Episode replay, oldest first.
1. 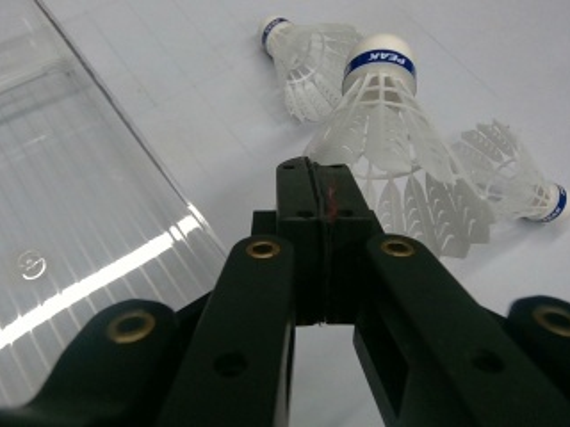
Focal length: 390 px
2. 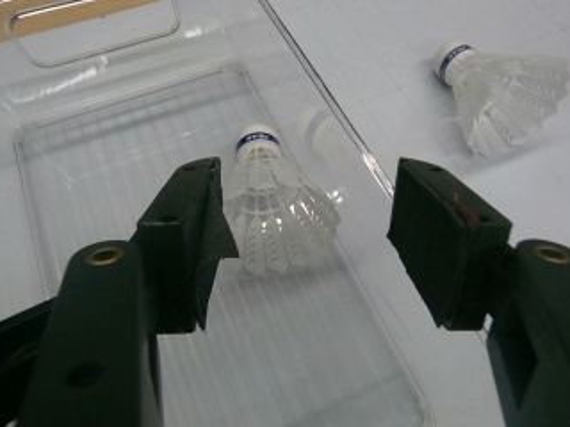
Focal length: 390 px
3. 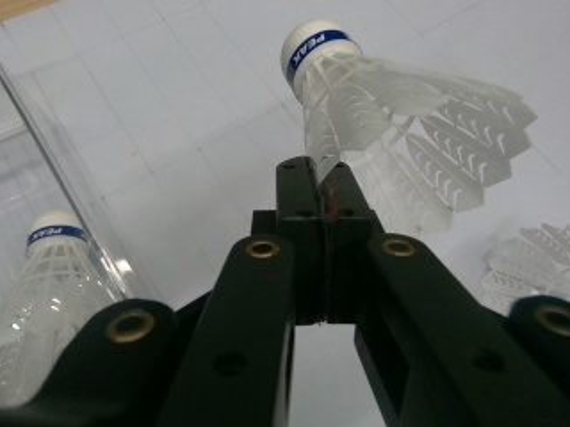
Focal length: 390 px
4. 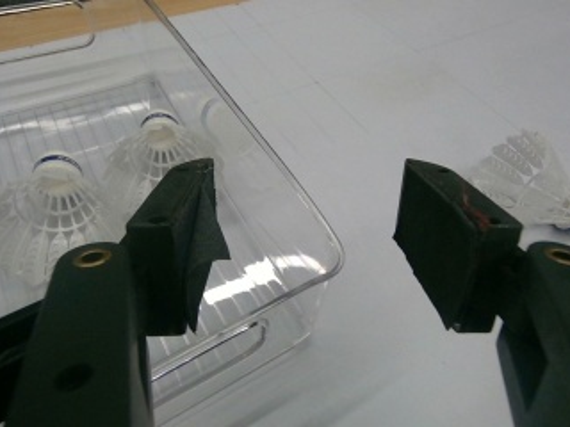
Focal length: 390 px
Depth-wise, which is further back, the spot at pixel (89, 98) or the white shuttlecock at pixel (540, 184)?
The spot at pixel (89, 98).
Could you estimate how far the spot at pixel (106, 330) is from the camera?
About 2.3 inches.
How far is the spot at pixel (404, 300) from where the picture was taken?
About 8.6 inches.
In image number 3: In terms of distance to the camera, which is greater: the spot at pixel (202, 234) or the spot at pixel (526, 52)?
The spot at pixel (526, 52).
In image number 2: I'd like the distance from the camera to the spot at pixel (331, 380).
About 7.2 inches.
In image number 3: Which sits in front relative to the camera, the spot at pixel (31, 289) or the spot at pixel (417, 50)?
The spot at pixel (31, 289).
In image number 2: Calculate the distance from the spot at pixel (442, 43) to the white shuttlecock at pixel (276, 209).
About 7.9 inches.
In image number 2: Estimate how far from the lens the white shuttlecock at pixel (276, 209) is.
About 7.4 inches.
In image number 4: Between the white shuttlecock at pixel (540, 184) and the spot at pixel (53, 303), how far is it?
About 10.0 inches.
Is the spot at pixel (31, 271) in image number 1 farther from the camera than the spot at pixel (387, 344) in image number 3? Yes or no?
Yes.
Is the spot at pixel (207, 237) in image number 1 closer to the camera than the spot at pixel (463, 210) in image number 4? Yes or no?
No.
